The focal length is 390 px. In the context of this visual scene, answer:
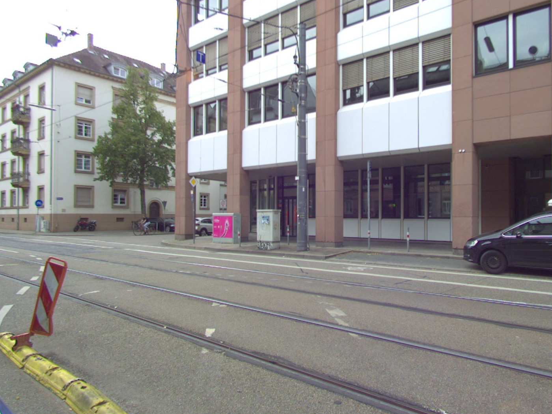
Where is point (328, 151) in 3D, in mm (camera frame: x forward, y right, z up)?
(16896, 2308, 2311)

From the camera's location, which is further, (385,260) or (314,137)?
(314,137)

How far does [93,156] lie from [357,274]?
32.2 meters

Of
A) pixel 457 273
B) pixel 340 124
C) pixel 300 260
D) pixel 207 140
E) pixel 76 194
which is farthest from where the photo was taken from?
pixel 76 194

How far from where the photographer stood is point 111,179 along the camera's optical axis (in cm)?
3660

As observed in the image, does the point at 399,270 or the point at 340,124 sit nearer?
the point at 399,270

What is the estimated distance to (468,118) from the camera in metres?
13.0

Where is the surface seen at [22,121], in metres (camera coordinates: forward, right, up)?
(40.85, -24.98, 8.21)

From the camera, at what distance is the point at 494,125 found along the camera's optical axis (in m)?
12.4

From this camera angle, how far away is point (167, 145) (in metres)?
37.1

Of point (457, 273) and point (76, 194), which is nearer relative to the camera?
point (457, 273)

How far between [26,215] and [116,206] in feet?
29.6

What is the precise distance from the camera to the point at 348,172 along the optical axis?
20794 mm

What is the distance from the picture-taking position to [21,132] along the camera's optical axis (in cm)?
4324

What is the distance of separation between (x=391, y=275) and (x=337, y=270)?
1710 millimetres

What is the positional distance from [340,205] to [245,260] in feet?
16.8

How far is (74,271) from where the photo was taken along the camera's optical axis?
1105 cm

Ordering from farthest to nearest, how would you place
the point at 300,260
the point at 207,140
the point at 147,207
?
the point at 147,207 → the point at 207,140 → the point at 300,260

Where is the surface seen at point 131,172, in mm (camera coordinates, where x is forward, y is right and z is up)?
(34650, -12240, 2853)

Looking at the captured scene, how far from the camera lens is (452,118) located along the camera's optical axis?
44.3 feet

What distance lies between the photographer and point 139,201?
43.1m

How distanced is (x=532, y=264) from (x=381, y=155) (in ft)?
23.7

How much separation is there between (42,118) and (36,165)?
4.42 metres
